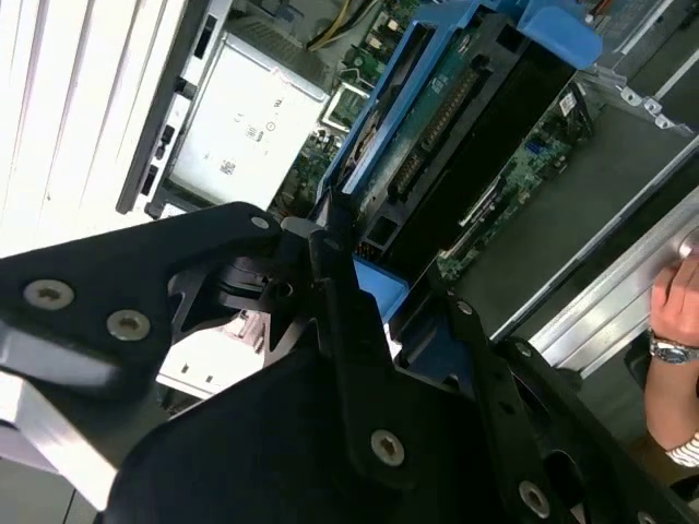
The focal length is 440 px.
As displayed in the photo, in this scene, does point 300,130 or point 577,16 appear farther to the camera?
point 300,130

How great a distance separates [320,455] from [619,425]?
2.490 metres

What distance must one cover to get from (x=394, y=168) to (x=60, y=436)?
3.88 inches

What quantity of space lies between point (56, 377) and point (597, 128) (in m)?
0.498

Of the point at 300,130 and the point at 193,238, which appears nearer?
the point at 193,238

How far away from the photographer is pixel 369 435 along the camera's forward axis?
65mm

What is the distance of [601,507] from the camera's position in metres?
0.081

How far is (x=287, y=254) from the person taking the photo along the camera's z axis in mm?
114

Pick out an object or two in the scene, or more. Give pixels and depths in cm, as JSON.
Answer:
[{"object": "disk", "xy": [438, 132], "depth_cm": 11.5}, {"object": "watch", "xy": [671, 349], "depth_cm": 58.7}]

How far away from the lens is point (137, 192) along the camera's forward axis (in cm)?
32.7

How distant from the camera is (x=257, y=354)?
647 mm

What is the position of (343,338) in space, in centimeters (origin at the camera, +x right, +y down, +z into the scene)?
(-0.1, 1.5, 8.1)

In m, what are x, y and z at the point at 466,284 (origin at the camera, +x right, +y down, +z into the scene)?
(0.141, 0.029, 0.513)

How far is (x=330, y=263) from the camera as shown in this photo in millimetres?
105

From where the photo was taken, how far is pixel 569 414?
100 mm

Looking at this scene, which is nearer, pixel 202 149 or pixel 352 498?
pixel 352 498

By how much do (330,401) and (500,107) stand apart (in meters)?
0.082

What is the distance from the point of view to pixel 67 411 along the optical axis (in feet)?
0.200
